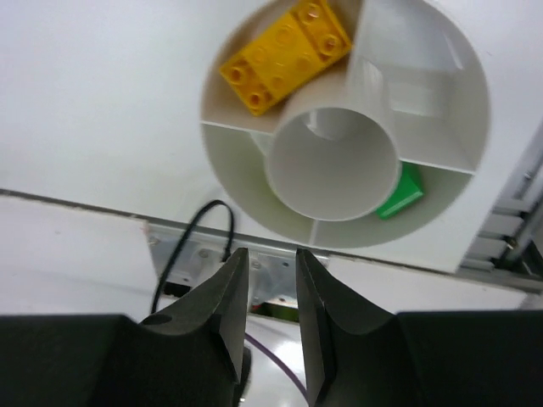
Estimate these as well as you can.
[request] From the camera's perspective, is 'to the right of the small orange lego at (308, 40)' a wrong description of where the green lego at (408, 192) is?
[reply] no
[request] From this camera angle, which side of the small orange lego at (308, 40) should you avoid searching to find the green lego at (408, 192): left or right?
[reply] left
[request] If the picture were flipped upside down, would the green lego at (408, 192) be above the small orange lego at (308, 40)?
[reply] yes
